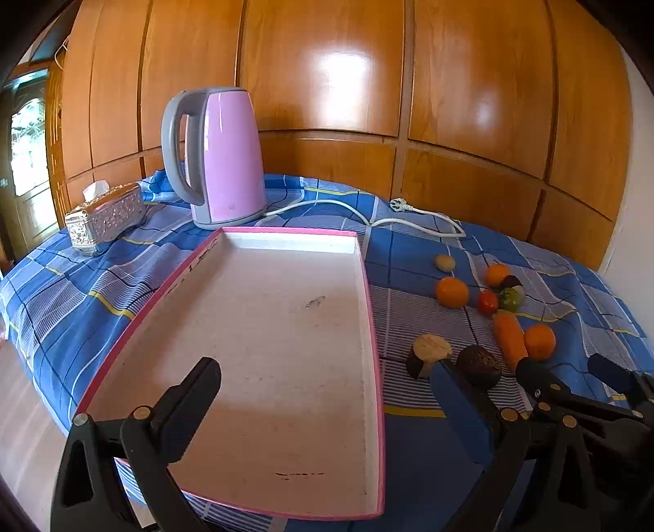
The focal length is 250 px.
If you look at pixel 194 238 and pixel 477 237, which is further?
pixel 477 237

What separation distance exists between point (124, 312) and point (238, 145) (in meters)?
0.292

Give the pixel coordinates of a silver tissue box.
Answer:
(104, 219)

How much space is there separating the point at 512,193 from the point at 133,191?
0.859m

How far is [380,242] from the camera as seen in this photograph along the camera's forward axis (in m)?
0.363

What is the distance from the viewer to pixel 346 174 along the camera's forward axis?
1.720ft

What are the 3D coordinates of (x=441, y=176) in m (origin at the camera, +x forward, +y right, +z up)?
(0.478, 0.260, 0.241)

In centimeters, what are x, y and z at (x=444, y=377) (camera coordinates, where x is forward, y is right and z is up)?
(8.9, 4.9, -3.8)

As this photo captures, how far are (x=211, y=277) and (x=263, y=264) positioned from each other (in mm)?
64

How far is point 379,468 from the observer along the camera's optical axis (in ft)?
0.305

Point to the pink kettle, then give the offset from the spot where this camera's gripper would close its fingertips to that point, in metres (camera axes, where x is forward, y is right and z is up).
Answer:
(222,155), offset (0.197, -0.158, 0.234)

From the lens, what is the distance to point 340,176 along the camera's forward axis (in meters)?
0.530

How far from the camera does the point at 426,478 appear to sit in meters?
0.110

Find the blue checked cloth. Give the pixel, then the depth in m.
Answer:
[409, 253], 0.352 m

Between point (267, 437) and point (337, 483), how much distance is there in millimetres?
51

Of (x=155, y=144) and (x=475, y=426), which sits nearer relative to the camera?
(x=475, y=426)

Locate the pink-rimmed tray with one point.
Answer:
[364,303]

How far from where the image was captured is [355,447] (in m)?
0.128

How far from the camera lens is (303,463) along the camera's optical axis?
0.119 metres

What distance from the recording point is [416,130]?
0.435m

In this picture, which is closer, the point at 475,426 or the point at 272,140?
the point at 475,426
